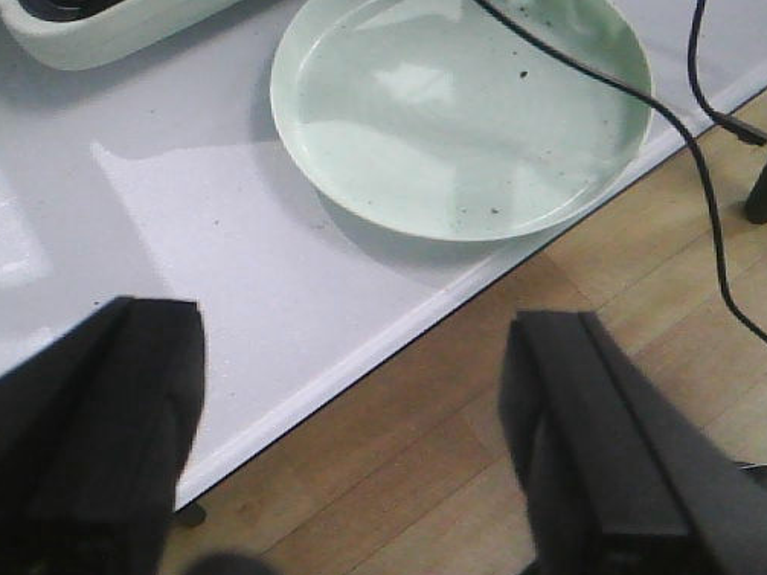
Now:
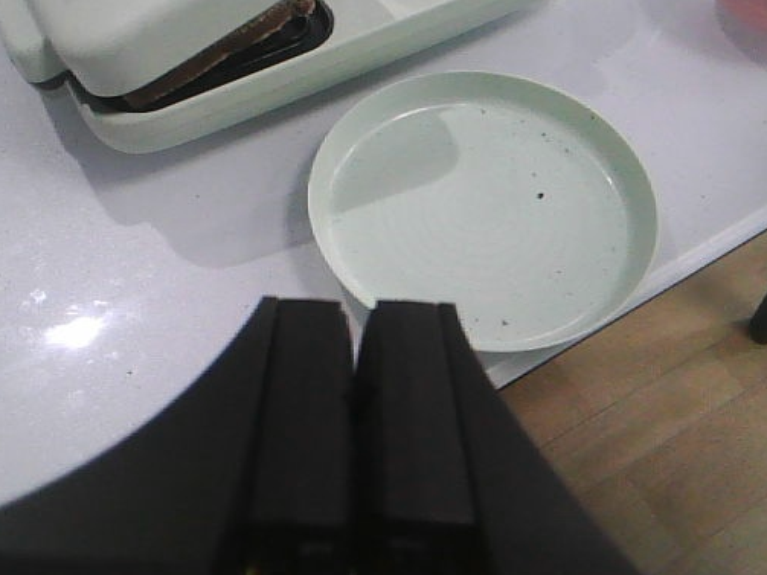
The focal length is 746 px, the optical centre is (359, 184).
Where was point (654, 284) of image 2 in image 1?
[651, 155]
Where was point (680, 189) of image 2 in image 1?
[673, 53]
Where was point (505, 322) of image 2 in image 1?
[494, 210]
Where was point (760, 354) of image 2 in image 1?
[757, 234]
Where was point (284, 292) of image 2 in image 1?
[256, 203]
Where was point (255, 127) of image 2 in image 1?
[208, 32]
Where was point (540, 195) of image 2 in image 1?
[523, 74]
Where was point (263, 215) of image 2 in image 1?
[225, 125]
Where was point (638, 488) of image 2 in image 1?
hidden
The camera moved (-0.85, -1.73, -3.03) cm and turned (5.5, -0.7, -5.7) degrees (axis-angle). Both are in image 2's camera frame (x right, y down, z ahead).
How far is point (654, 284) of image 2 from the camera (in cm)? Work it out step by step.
In image 1: (651, 155)
Lens distortion: small
Without the rotation = (651, 155) rotated by (-5.5, 0.7, 5.7) degrees = (660, 256)
Parallax in y = 256 - 284 = -28 px
Pixels from centre = 256 - 184 = 72 px
Depth = (focal length * move down - pixels from centre * move ahead) / parallax = (746 * (-1.73) - 72 * (-3.03)) / (-28) = (-1290.58 - (-218.16)) / (-28) = -1072.42 / (-28) = 38.3 cm
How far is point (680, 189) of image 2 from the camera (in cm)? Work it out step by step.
In image 1: (673, 53)
Lens distortion: small
Without the rotation = (673, 53) rotated by (-5.5, 0.7, 5.7) degrees = (688, 157)
Parallax in y = 157 - 189 = -32 px
Pixels from centre = 157 - 184 = -27 px
Depth = (focal length * move down - pixels from centre * move ahead) / parallax = (746 * (-1.73) - (-27) * (-3.03)) / (-32) = (-1290.58 - 81.81) / (-32) = -1372.39 / (-32) = 42.9 cm
